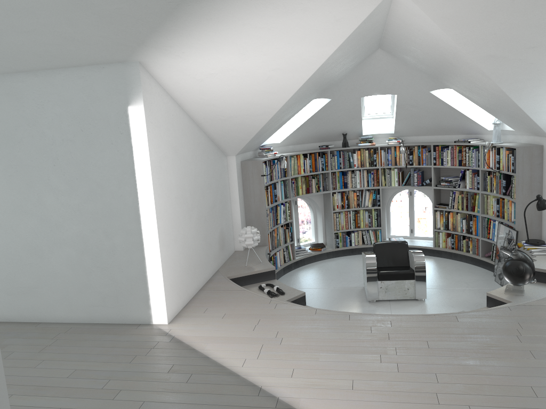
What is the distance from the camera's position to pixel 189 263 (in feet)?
17.9

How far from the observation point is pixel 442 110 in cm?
766

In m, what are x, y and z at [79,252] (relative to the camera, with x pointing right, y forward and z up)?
(-1.99, 4.86, -0.64)

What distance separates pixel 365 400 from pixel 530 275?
9.70 ft

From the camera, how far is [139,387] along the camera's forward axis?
3676 millimetres

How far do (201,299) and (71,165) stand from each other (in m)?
2.04

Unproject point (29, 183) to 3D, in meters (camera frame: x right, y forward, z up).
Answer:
(-2.50, 4.84, 0.07)

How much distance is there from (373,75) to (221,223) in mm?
3234

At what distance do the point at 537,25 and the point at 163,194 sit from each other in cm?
368

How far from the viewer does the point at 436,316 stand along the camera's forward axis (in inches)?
179

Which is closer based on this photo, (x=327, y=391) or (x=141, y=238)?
(x=327, y=391)

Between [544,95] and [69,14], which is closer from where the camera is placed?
[69,14]

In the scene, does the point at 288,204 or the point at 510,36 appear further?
the point at 288,204

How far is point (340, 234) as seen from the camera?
8.90 m

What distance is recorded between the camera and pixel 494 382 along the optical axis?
3.42 meters

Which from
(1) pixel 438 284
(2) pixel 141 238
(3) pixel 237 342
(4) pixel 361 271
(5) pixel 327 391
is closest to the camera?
(5) pixel 327 391

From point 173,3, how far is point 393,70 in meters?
4.33

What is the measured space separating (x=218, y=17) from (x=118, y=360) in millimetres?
3036

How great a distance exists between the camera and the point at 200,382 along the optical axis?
3.69 meters

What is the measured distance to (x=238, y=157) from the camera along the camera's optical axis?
7.24 meters

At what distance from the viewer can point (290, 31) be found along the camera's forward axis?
3927 mm

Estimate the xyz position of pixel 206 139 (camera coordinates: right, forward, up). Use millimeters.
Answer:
(-873, 6219, 673)

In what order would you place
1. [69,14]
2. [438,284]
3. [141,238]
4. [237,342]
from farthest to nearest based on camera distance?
[438,284], [141,238], [237,342], [69,14]
